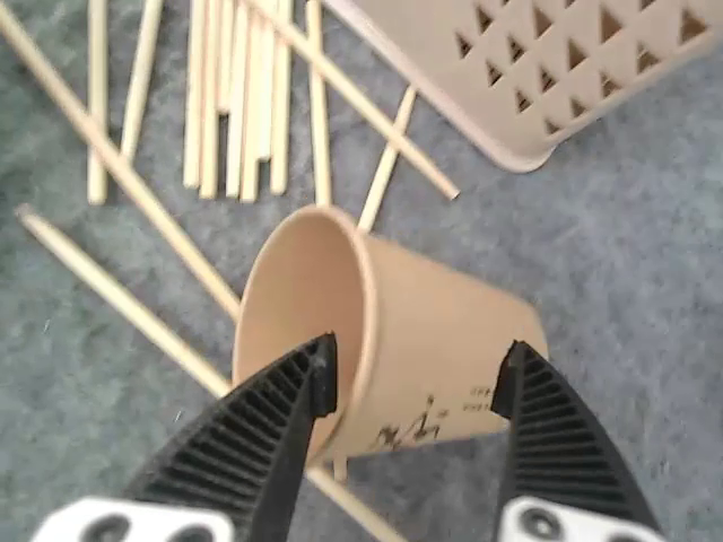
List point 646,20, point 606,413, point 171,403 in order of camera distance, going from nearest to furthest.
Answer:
1. point 646,20
2. point 171,403
3. point 606,413

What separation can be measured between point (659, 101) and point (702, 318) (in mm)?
113

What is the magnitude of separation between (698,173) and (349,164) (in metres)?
0.18

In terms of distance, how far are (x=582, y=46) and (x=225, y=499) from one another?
0.17 metres

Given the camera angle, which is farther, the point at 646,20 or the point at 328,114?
the point at 328,114

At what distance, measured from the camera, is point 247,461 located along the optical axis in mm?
88

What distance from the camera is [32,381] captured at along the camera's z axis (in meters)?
0.17

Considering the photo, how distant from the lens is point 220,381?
0.18 meters

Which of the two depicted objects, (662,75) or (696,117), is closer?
(662,75)

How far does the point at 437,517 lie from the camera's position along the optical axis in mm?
200

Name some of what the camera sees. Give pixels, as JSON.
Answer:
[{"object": "paper cup", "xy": [430, 328]}]

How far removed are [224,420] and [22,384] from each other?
117 mm

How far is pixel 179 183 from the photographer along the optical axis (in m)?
0.20

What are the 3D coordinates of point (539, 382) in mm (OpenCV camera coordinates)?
(37, 25, 113)

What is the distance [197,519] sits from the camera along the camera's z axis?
0.238 feet

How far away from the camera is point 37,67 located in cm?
18.6

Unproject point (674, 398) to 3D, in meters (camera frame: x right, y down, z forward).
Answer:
(0.140, 0.058, 0.236)

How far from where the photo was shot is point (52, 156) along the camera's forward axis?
185mm
